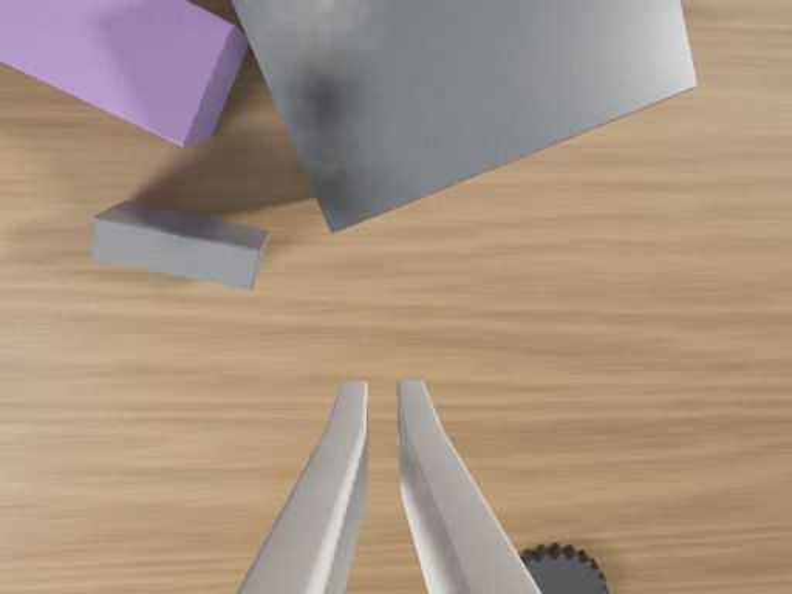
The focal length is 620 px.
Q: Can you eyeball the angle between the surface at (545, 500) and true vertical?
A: 90 deg
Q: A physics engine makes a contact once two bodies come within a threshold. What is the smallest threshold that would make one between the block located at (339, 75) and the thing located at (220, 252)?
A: 3 centimeters
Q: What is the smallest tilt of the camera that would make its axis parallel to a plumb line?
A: 18 deg
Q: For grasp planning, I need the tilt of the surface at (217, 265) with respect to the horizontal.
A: 0 deg
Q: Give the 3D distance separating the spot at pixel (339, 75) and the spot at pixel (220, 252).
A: 8 centimeters
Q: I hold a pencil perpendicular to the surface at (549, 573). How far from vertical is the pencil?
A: 0 deg
